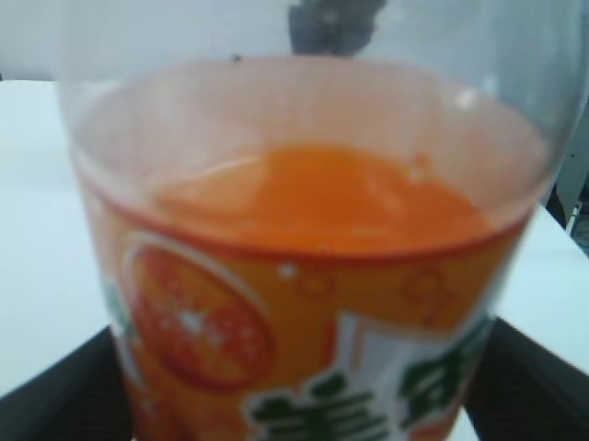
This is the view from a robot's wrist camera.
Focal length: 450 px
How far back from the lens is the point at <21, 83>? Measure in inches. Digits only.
19.5
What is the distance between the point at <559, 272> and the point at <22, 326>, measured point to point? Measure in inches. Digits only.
11.4
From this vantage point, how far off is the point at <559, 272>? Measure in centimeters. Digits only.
26.8
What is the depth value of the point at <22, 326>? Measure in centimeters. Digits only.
21.7
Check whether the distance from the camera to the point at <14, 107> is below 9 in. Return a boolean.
false
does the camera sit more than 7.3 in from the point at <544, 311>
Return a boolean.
true
